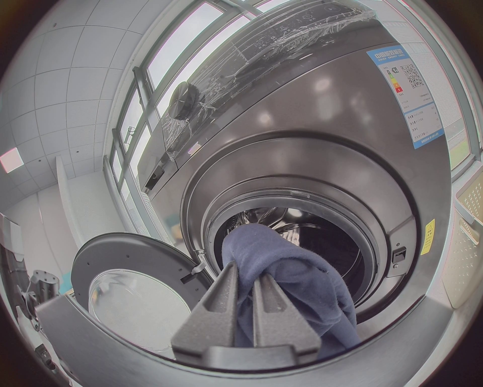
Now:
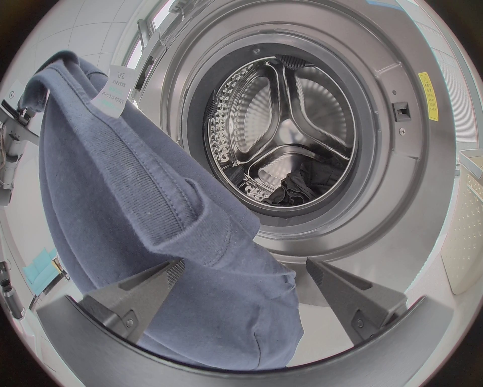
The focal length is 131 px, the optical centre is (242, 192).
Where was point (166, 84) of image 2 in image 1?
[184, 203]
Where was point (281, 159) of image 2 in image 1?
[291, 232]
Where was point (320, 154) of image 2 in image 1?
[327, 226]
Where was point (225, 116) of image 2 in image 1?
hidden
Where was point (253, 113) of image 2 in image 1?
hidden
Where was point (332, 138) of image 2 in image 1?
hidden
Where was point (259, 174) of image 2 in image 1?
hidden
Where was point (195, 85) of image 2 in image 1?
[221, 222]
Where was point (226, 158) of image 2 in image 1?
hidden
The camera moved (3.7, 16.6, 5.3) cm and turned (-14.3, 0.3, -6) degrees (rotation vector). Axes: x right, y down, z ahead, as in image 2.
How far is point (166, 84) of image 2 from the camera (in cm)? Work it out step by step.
Match in image 1: (184, 203)
Lens distortion: too large to triangulate
Depth ≈ 19.1 cm
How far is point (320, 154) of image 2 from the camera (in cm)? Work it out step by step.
Match in image 1: (327, 226)
Lens distortion: too large to triangulate
Depth ≈ 36.5 cm
